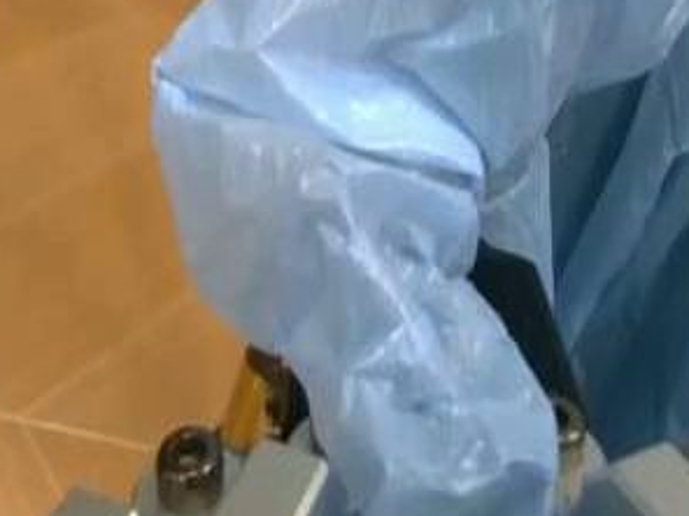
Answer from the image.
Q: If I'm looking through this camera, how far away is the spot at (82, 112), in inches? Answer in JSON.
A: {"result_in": 29.4}
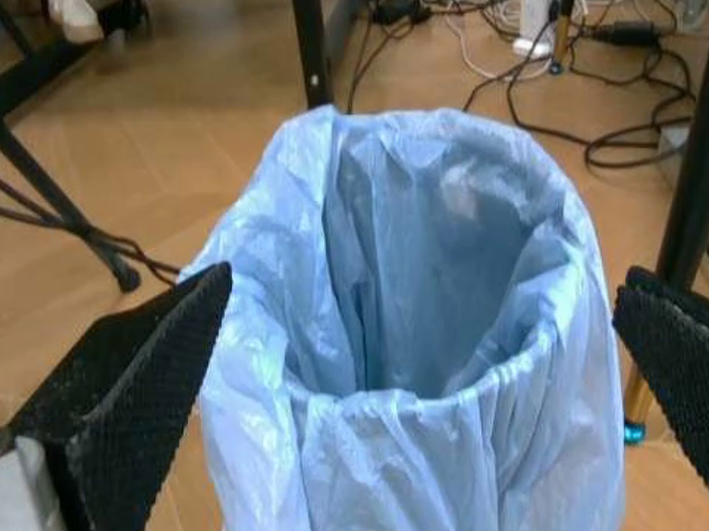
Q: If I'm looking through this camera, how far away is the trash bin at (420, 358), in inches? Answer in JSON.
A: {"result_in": 16.2}
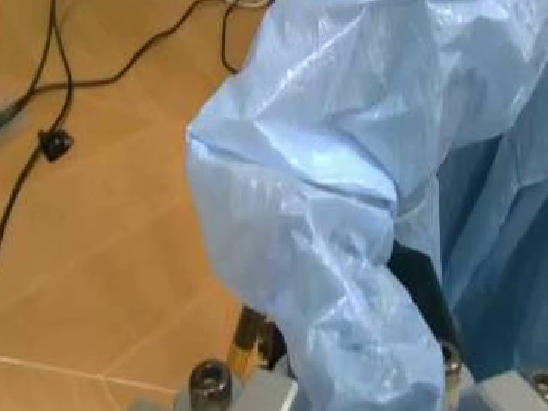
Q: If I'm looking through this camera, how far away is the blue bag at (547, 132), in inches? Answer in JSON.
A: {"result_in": 6.1}
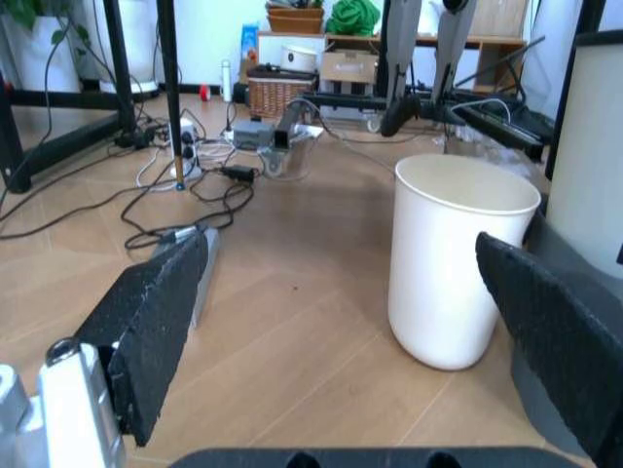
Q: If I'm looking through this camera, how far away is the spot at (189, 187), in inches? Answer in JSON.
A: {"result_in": 45.1}
